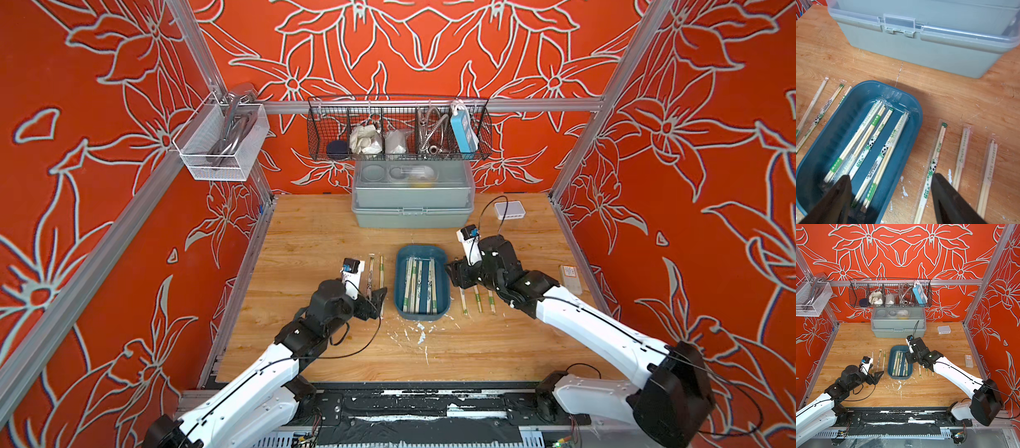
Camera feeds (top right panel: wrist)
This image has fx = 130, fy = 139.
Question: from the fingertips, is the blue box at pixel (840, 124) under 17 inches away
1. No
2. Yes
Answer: 2. Yes

